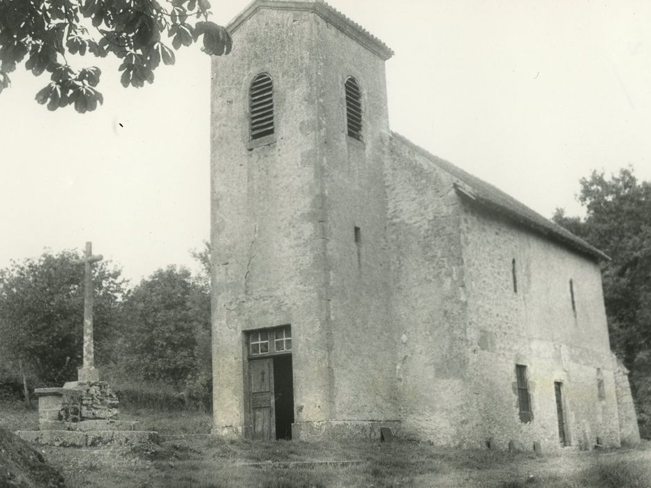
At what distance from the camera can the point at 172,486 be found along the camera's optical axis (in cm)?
855

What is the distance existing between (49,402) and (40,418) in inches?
13.8

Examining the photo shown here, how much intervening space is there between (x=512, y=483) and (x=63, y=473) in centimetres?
636

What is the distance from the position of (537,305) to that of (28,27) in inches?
671

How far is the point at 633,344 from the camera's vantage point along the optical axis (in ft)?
113

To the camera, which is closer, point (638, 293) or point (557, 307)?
point (557, 307)

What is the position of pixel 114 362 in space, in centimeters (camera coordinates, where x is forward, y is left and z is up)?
(3712, 1151, -644)

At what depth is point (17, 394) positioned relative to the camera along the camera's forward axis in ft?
98.0

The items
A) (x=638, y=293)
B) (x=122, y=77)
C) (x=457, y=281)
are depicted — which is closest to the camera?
(x=122, y=77)

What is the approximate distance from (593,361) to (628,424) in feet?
9.18

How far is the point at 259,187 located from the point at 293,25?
14.1 ft

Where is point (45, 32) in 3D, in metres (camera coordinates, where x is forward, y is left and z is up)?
(5.74, 2.36, 1.78)

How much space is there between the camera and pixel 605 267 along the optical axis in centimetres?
3479

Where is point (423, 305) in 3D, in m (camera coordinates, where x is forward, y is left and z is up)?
(16.92, -2.44, -1.53)

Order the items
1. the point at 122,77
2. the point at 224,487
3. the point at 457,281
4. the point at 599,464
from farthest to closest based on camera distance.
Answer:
1. the point at 457,281
2. the point at 599,464
3. the point at 224,487
4. the point at 122,77

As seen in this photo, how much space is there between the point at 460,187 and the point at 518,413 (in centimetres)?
604

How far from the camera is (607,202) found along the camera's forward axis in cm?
3591

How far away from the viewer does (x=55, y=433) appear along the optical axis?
12.3m

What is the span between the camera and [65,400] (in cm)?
1341

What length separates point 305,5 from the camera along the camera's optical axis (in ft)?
57.3

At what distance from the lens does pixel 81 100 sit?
19.7 feet

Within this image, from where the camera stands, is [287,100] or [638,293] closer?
[287,100]

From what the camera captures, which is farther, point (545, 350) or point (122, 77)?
point (545, 350)
